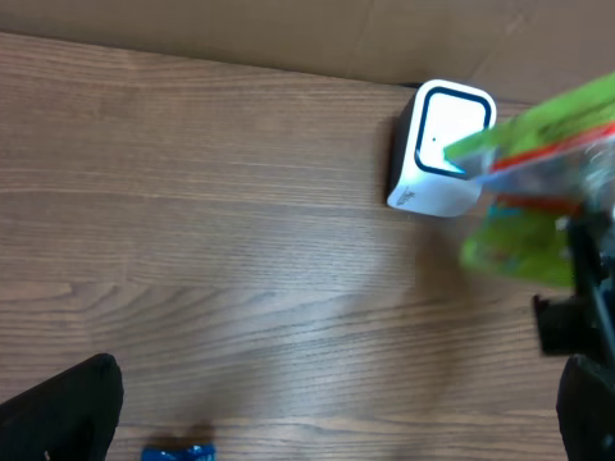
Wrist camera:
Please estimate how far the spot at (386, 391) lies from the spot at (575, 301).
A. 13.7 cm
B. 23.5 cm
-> B
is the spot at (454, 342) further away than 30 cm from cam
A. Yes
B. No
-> A
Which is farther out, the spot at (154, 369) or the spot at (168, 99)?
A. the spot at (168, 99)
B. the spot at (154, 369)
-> A
